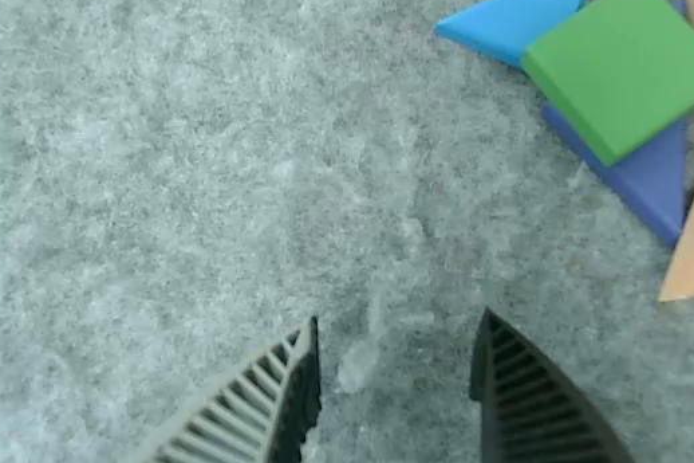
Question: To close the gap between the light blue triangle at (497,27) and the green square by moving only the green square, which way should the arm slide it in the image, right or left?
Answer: left

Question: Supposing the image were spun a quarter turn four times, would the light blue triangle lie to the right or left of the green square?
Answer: left

